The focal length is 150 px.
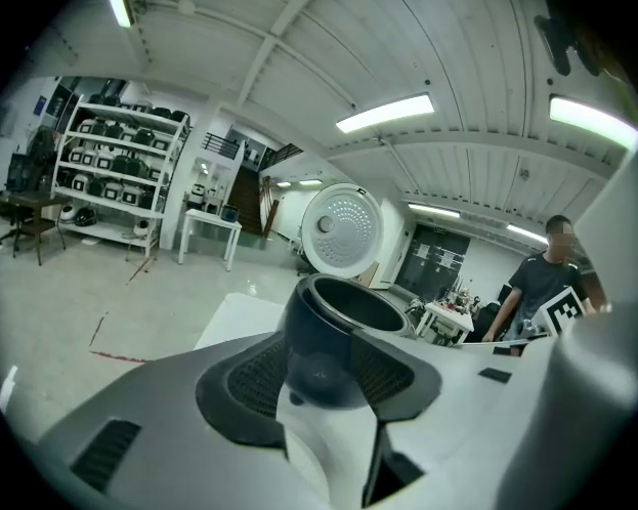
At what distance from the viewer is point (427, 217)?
13.036 feet

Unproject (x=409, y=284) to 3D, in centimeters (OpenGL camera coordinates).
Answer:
(291.1, -94.4, -454.6)

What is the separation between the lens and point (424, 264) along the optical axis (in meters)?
4.249

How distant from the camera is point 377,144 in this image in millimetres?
2100

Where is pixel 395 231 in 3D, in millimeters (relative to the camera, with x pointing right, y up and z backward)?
(2112, 636, -3979)

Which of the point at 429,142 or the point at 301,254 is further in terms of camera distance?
the point at 301,254

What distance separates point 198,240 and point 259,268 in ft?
4.167

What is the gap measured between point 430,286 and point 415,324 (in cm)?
223.7

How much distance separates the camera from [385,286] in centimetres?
463.3

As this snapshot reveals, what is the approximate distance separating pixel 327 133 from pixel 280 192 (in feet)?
10.985

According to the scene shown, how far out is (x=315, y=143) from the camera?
9.464 ft

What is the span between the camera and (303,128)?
8.255ft

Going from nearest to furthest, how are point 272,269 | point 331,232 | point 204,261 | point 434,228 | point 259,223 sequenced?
1. point 331,232
2. point 204,261
3. point 272,269
4. point 434,228
5. point 259,223

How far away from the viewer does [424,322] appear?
1529 mm

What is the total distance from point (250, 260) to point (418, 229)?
194.96 inches

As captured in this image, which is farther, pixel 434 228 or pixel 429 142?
pixel 434 228

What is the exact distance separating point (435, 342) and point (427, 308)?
1.114m

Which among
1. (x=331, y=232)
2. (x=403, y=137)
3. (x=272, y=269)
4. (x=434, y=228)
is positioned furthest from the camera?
(x=434, y=228)

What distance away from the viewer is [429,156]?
6.303 ft

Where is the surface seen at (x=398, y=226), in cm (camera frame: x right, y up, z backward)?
(222.1, 78.6, -399.3)

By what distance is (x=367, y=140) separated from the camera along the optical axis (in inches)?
88.83

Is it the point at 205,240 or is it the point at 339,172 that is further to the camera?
the point at 339,172

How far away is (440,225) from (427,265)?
4.160 ft
